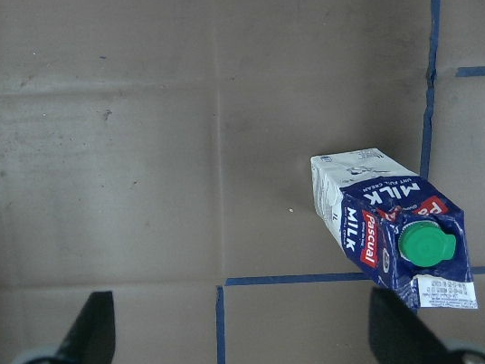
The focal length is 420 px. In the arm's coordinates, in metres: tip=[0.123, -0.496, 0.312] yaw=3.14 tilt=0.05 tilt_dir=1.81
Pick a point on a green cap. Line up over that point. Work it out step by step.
Green cap: at (424, 244)
Spot straight below the gripper: (218, 160)
Offset right in the picture ≈ 0.138 m
Offset up in the picture ≈ -0.030 m
Picture right, in the arm's axes = (cos(yaw), sin(yaw)) = (cos(3.14), sin(3.14)) = (-1.000, 0.002)
Picture up, in the arm's axes = (-sin(yaw), cos(yaw)) = (-0.002, -1.000)
Move = offset right * picture right + offset up * picture up = 0.138 * (-1.000, 0.002) + (-0.030) * (-0.002, -1.000) = (-0.138, 0.030) m
Target = tip + move = (0.123, -0.496) + (-0.138, 0.030) = (-0.015, -0.466) m
Distance to move = sqrt((-0.138)^2 + 0.030^2) = 0.141 m
Already lined up (within 0.02 m)? 0.141 >= 0.02, so no
